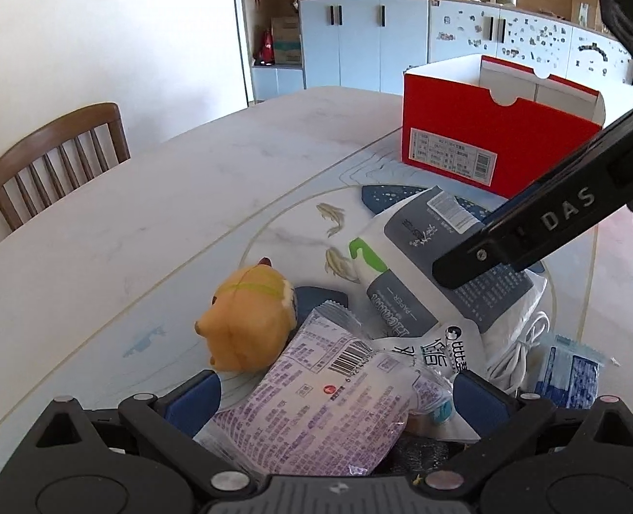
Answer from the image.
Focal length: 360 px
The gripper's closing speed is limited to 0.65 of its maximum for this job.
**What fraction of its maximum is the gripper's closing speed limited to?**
0.65 of maximum

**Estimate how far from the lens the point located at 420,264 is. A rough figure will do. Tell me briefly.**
Estimated at 203 mm.

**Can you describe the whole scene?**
A pale marble-patterned table holds several printed plastic packages, a rounded orange object, a white cable and an open red and white box. Black gripper jaws with blue pads reach in from the bottom, and a black arm marked DAS comes in from the right. Behind the table are a brown wooden chair, a white wall and light-coloured cabinets.

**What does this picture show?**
A black robot gripper is positioned over a pale table holding a pile of plastic packets, an orange toy-like object and a red box.

